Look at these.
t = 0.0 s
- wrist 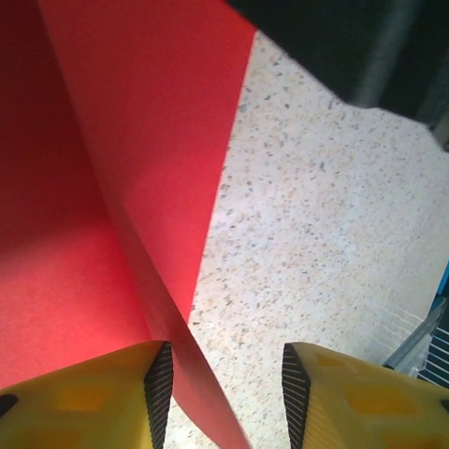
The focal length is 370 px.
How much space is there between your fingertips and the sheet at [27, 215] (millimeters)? 67
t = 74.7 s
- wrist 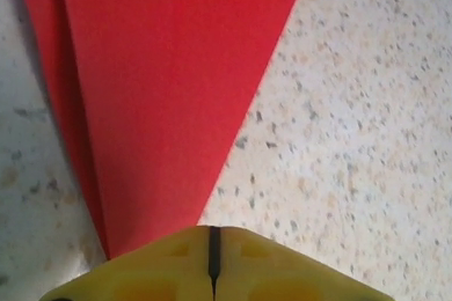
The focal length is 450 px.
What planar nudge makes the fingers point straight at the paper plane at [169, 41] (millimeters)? 12 to the left, then 31 up
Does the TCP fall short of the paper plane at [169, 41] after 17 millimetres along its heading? Yes.
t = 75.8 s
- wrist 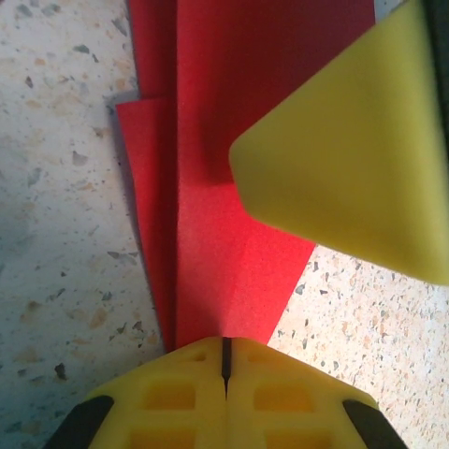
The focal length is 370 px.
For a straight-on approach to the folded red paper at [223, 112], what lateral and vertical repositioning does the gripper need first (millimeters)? 2 to the left, then 56 up
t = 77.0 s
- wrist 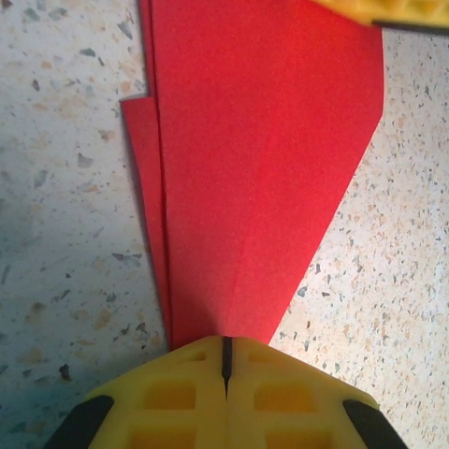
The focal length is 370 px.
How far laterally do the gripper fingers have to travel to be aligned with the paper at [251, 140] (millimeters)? 6 to the right
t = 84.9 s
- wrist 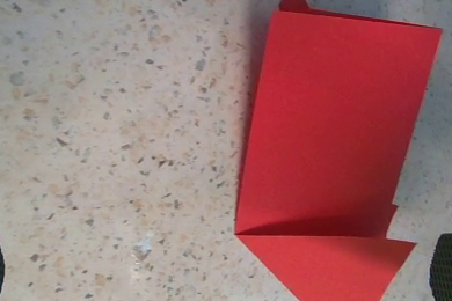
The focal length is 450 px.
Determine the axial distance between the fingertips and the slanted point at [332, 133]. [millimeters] 100
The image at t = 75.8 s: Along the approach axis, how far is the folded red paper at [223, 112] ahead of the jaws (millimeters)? 26
